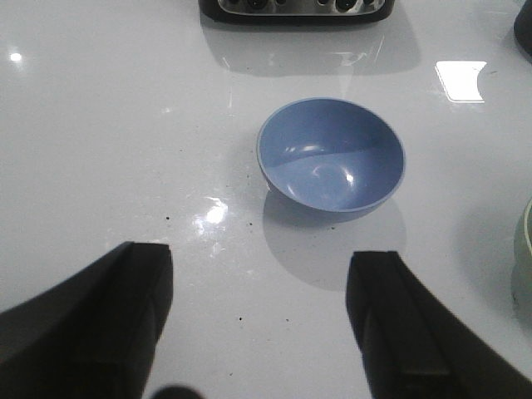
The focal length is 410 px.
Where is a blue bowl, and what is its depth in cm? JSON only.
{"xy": [327, 153], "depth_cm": 43.3}
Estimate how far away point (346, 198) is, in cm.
40.2
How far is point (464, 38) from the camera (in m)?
0.573
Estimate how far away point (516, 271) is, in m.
0.368
